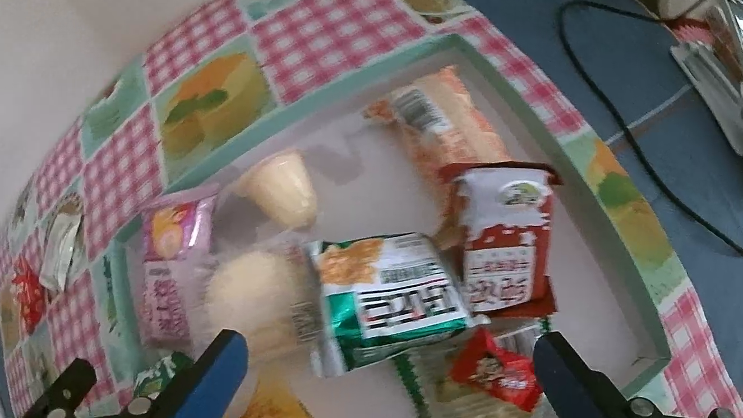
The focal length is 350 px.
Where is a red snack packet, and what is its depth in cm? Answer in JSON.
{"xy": [485, 366], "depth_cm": 13.1}
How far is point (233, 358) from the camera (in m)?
0.093
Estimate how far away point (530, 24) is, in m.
0.220
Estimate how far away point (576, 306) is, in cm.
16.1
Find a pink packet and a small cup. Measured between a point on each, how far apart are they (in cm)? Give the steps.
Pink packet: at (177, 222), depth ≈ 17.9 cm
Small cup: at (276, 184), depth ≈ 17.6 cm
Offset in the image plane ≈ 6.9 cm
Depth offset = 17.9 - 17.6 = 0.3 cm
Total distance = sqrt(offset in the image plane^2 + depth offset^2) = sqrt(6.9^2 + 0.3^2) = 6.9 cm
